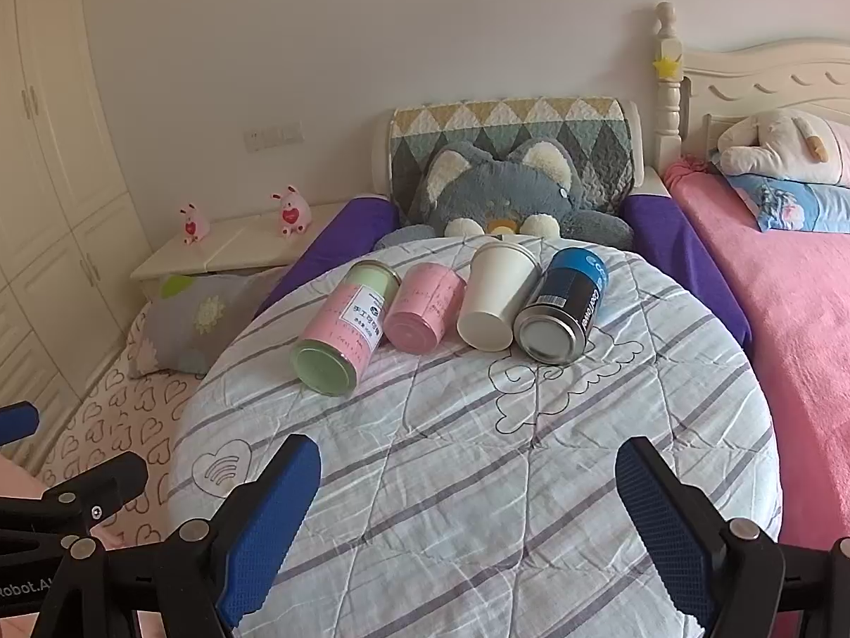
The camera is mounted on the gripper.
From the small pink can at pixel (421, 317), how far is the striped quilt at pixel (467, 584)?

approx 22.8 centimetres

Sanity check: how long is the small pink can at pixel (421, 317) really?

8.9 centimetres.

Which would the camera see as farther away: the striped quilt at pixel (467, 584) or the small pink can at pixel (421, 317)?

The small pink can, it's more distant.

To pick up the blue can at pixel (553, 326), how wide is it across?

The blue can at pixel (553, 326): about 5.6 centimetres.

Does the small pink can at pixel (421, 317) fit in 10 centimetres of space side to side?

Yep

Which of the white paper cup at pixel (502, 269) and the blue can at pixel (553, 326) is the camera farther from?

The white paper cup is the farther one.

